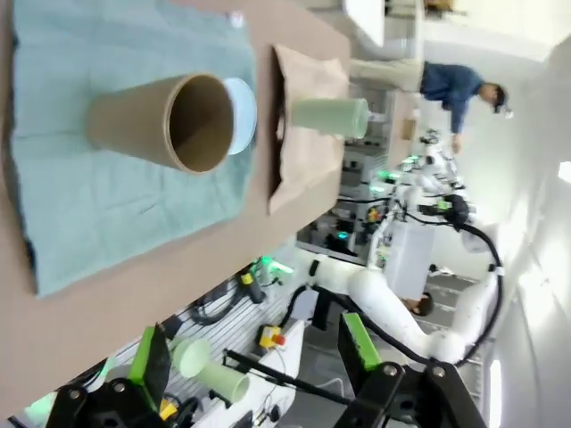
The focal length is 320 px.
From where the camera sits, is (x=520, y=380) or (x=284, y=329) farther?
(x=520, y=380)

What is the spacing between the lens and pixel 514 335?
284.2 cm

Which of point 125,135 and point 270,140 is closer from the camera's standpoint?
point 125,135

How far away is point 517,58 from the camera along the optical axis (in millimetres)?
2516

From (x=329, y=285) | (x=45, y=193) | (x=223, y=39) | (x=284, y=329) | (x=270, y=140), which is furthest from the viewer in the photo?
(x=284, y=329)

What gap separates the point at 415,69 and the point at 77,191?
2.484 m

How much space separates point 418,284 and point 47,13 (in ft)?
8.330

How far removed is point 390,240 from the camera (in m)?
2.650

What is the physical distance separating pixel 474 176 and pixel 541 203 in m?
1.196

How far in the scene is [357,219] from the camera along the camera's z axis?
96.12 inches

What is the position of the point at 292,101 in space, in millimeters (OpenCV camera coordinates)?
(30, -271, 697)

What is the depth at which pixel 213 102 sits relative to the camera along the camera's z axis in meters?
0.279

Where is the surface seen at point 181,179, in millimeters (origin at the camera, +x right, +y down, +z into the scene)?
(-142, -61, 458)

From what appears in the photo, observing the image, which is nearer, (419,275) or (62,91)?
(62,91)

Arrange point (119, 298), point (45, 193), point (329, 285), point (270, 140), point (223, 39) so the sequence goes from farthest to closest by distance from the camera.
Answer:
1. point (329, 285)
2. point (270, 140)
3. point (223, 39)
4. point (119, 298)
5. point (45, 193)

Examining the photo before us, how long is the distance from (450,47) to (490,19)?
1021 millimetres

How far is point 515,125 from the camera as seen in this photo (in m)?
3.421

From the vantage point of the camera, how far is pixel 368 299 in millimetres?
918

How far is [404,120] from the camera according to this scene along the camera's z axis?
2379mm

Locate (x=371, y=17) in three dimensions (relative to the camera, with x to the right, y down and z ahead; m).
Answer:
(0.398, -0.876, 1.162)

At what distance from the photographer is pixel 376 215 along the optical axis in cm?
254.3

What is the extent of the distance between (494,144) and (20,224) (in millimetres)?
4873

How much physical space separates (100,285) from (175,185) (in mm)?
177
